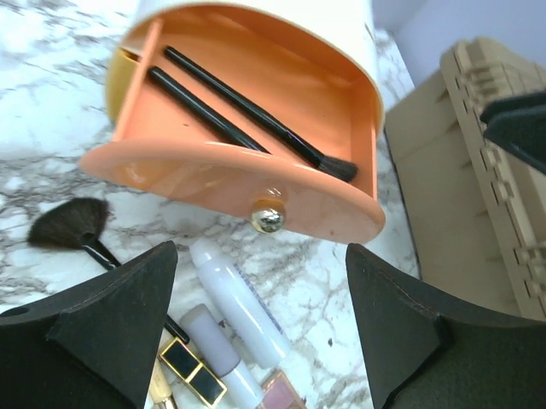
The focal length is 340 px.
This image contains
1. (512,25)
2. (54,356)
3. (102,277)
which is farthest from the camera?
(512,25)

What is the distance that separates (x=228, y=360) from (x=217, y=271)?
0.090 metres

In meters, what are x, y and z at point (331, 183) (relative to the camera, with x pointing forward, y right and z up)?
(0.185, 0.031, 0.014)

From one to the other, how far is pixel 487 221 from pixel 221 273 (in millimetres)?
369

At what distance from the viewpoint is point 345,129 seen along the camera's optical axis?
1.010ft

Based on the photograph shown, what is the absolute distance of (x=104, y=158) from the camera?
182 mm

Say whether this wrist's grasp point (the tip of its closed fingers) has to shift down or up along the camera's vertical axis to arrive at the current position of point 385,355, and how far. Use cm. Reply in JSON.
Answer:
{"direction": "down", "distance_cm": 2.5}

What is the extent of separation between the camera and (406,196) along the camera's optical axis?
59.9cm

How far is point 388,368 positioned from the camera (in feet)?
0.313

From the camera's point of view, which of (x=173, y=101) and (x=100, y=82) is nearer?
(x=173, y=101)

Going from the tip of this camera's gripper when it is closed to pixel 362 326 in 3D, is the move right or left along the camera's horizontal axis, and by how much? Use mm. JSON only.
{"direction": "right", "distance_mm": 39}

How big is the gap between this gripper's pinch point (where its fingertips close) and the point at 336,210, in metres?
0.080

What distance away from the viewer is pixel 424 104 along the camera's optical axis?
22.00 inches

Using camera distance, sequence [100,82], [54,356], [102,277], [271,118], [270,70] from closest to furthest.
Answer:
1. [54,356]
2. [102,277]
3. [271,118]
4. [270,70]
5. [100,82]

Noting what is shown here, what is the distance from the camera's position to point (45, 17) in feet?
1.275

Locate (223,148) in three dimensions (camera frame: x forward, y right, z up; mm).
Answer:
(165, -26, 30)

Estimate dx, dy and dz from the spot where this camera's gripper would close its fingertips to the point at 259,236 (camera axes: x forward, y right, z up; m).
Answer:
(0.288, -0.014, -0.017)

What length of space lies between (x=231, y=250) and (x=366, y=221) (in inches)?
8.73

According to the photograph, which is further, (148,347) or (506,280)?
(506,280)

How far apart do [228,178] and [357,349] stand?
1.206ft

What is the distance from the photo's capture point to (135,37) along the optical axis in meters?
0.222

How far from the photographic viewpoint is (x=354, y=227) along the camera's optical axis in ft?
0.781

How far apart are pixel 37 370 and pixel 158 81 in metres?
0.200

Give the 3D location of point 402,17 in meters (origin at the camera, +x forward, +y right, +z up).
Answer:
(0.777, 0.297, 0.450)

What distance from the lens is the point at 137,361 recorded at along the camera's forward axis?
0.108 metres

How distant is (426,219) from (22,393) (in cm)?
58.0

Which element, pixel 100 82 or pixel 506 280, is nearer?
pixel 100 82
